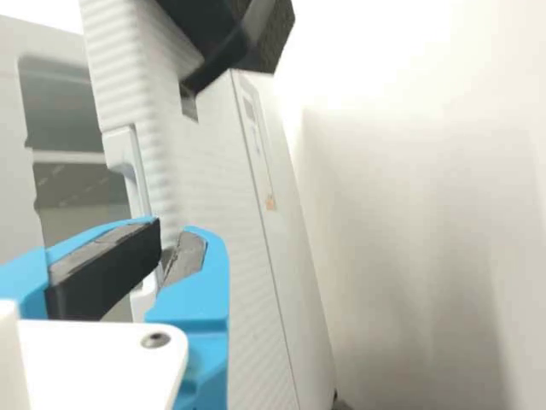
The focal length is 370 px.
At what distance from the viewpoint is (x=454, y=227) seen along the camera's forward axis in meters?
0.39

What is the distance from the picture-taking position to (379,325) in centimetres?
44.9

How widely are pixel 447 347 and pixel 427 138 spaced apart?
8.84 inches

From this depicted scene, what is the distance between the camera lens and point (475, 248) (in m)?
0.38

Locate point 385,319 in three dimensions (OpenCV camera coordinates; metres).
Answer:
(0.129, 0.136, 0.444)

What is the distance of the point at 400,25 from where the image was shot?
41.1 centimetres

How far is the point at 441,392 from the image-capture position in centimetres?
40.8

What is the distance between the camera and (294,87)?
0.50 meters

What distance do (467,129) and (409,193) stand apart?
0.09 metres

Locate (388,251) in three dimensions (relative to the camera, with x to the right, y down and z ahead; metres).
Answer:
(0.131, 0.055, 0.434)

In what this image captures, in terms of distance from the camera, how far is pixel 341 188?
46.5 cm

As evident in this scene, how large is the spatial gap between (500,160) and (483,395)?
0.784 feet

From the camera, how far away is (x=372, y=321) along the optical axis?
45.4 centimetres

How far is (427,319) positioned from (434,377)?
0.06m

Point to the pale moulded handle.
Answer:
[128, 158]
